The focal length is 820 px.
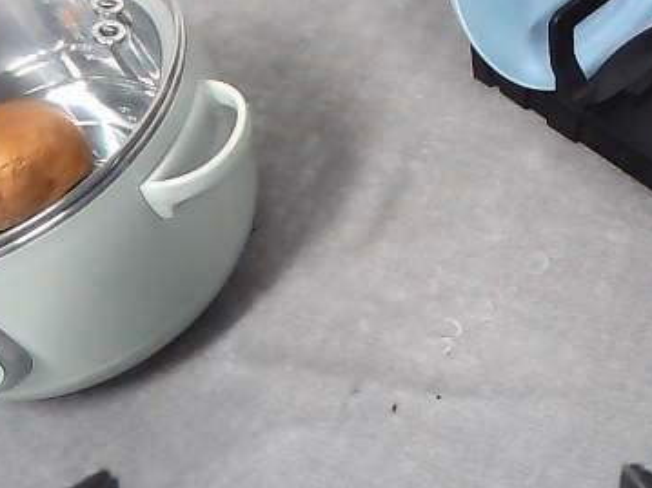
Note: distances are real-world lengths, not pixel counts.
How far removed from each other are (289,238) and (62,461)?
0.599ft

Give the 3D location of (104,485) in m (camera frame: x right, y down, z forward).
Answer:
(-0.032, 0.035, 0.118)

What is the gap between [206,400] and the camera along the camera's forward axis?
0.46 metres

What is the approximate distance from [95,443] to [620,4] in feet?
1.34

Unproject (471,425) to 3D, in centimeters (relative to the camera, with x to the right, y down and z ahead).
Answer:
(7.4, 9.2, 41.0)

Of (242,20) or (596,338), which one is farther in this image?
(242,20)

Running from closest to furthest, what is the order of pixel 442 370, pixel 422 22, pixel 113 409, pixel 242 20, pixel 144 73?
pixel 442 370 → pixel 113 409 → pixel 144 73 → pixel 422 22 → pixel 242 20

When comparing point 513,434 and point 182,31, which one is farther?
point 182,31

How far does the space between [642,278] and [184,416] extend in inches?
10.30

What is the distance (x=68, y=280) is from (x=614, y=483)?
27.6 cm

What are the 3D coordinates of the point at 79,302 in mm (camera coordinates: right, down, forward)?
(-119, 28, 404)

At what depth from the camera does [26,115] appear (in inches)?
18.85

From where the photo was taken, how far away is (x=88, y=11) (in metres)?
0.50

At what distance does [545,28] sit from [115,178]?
0.28 metres

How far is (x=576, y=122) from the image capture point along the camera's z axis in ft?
1.62

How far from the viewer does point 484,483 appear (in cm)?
39.0

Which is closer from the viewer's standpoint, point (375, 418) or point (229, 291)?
point (375, 418)

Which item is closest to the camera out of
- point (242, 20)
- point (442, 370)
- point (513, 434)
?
point (513, 434)

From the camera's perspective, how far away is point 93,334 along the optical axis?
420mm

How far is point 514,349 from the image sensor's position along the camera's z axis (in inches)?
16.96

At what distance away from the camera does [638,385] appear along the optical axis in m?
0.40

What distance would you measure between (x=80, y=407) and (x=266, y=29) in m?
0.32

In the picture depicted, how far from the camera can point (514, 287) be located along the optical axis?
0.45m
